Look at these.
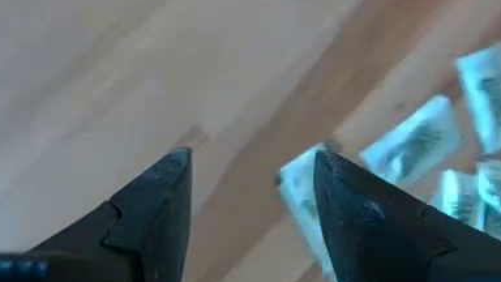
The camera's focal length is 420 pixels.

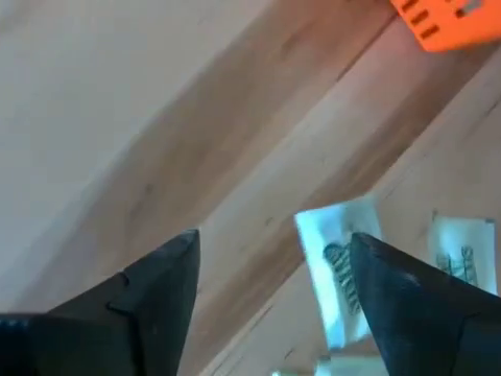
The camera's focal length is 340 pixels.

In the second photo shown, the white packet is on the right.
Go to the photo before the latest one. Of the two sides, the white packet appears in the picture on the right.
